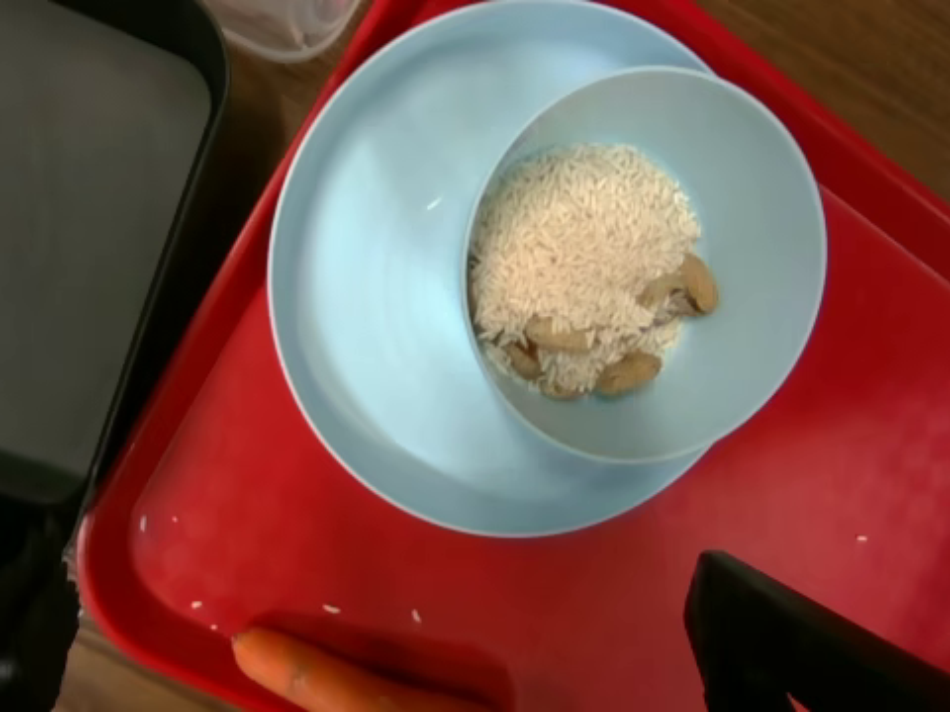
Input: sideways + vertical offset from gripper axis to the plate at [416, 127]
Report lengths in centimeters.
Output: The alignment correction needed for the plate at [416, 127] in gripper coordinates is 1.3cm to the right and 4.5cm up.
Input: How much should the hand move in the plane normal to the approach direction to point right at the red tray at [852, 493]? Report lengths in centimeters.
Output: To center the red tray at [852, 493] on the tool axis, the gripper moves 20.5cm to the right and 10.3cm down.
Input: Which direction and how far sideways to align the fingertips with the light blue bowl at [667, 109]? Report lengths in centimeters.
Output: The horizontal offset in the image from the tool tip to the light blue bowl at [667, 109] is 9.1cm to the right.
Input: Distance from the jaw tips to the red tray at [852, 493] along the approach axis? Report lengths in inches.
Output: Along the gripper's pointing direction, the red tray at [852, 493] lies ahead of the fingertips by 6.0in.
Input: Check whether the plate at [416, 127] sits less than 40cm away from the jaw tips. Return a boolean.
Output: True
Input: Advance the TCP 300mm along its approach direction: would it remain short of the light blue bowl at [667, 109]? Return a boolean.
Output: False
